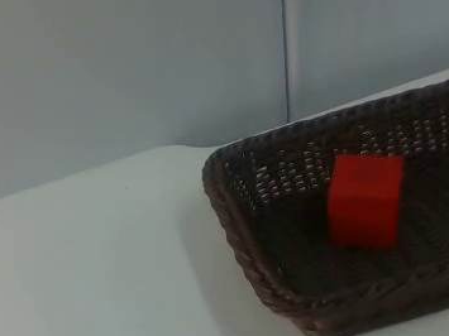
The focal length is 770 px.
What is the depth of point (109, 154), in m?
0.73
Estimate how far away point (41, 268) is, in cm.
65.4
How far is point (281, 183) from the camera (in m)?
0.63
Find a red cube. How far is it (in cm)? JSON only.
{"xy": [366, 201], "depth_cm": 55.5}
